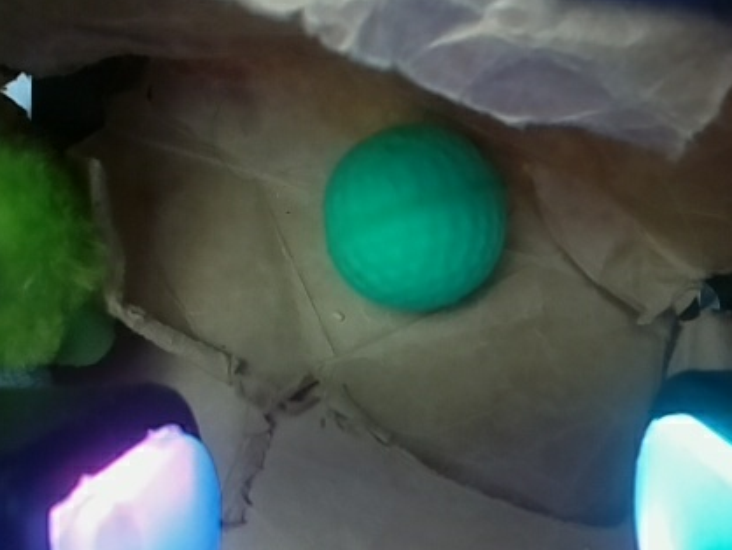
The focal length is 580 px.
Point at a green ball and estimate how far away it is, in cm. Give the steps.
Pixel: (415, 219)
Endpoints: (415, 125), (415, 312)
Size in pixels = 312 - 125 = 187 px
Real size ~ 4.0 cm
Depth = focal length * real size / size in pixels = 580 * 4.0 / 187 = 12.4 cm
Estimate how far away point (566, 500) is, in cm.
12.2
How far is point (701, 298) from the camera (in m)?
0.12
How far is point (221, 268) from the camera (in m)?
0.13
